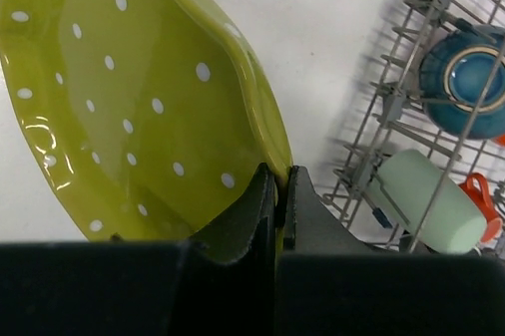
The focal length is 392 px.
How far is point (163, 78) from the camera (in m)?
0.182
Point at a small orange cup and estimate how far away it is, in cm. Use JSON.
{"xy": [480, 192], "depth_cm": 45.7}
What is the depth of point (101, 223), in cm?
24.0
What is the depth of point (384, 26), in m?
0.425
